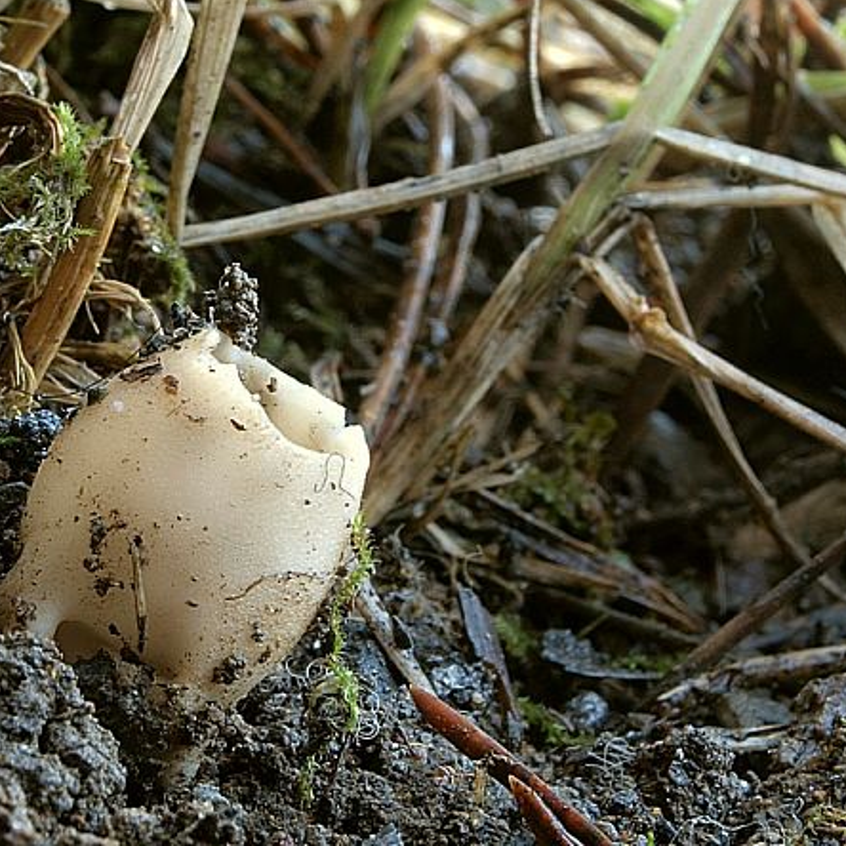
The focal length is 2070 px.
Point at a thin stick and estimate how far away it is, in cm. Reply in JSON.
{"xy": [402, 191], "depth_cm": 12.8}
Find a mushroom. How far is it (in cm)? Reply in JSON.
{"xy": [189, 519], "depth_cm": 9.6}
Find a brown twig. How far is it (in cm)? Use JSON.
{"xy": [416, 271], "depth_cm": 14.5}
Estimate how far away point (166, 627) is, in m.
0.097
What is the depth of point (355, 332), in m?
0.150
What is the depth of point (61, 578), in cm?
9.8
